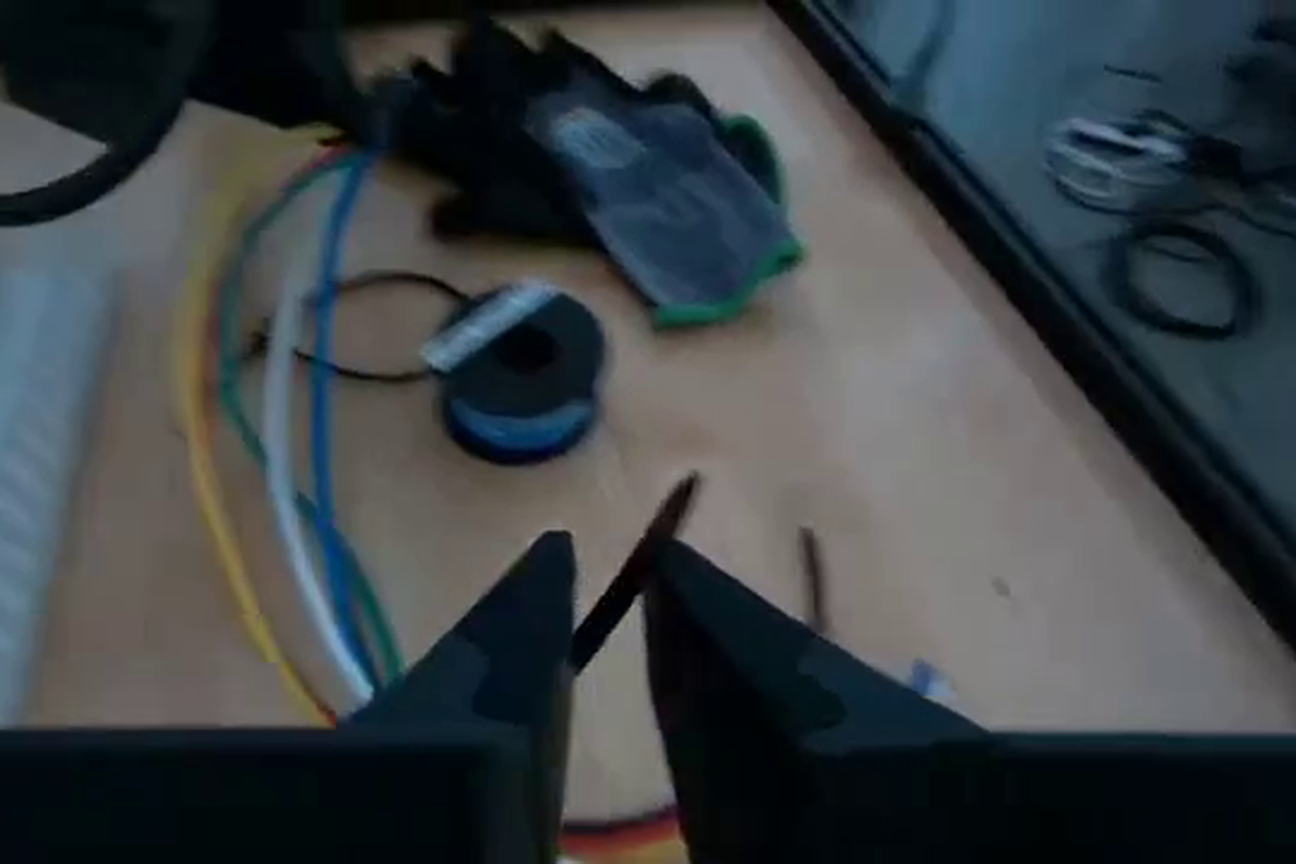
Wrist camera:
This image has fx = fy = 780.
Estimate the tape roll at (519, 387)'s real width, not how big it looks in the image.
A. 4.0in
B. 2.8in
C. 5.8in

B

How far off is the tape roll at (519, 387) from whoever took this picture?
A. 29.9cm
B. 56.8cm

A

